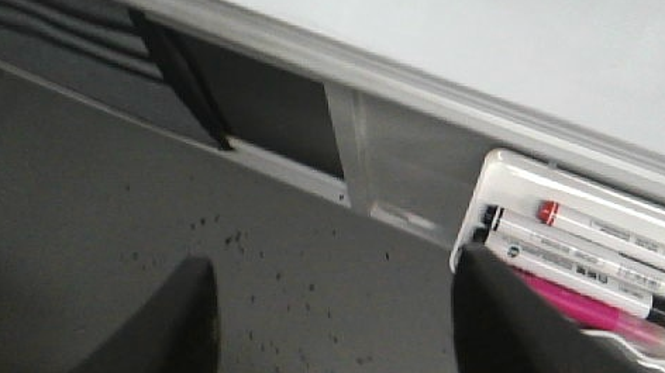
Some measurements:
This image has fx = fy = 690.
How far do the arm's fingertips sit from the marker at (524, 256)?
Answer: 32.6 cm
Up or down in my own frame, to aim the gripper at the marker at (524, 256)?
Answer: down
